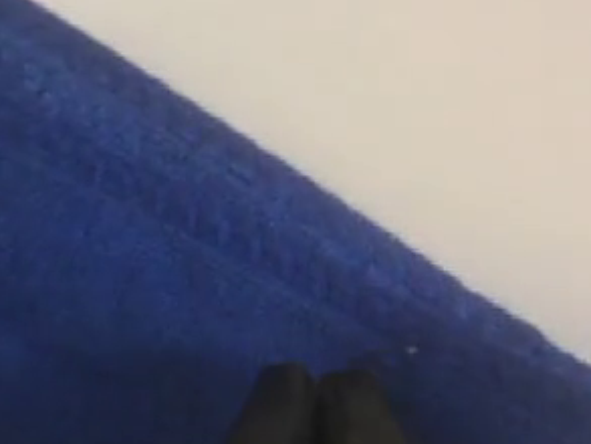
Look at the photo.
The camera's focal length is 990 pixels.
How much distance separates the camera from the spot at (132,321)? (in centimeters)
About 12.6 centimeters
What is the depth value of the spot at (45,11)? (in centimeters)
About 13.5 centimeters
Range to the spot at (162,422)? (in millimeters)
About 125 millimeters
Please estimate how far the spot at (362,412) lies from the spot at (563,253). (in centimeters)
About 4.3 centimeters
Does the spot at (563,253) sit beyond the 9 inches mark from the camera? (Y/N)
N
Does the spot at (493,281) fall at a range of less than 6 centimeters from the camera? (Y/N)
N
